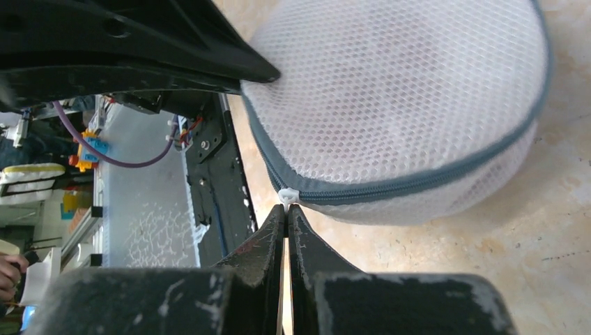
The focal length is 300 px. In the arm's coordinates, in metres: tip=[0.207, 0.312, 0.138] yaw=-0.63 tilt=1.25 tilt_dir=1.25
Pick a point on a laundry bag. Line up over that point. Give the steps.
Laundry bag: pixel (392, 118)
Going straight down, the gripper lands at: (394, 226)
Error right in the picture ≈ 0.048 m
Error up in the picture ≈ 0.043 m
Picture right, in the arm's axes = (cos(yaw), sin(yaw)) = (cos(-0.63), sin(-0.63)) = (0.808, -0.589)
Picture up, in the arm's axes = (-sin(yaw), cos(yaw)) = (0.589, 0.808)
Move = error right × picture right + error up × picture up = 0.048 × (0.808, -0.589) + 0.043 × (0.589, 0.808) = (0.064, 0.006) m
Goal = tip + move = (0.207, 0.312) + (0.064, 0.006) = (0.271, 0.318) m
Length of the move = √(0.064² + 0.006²) = 0.064 m
Already lined up (within 0.02 m)? 0.064 ≥ 0.02, so no
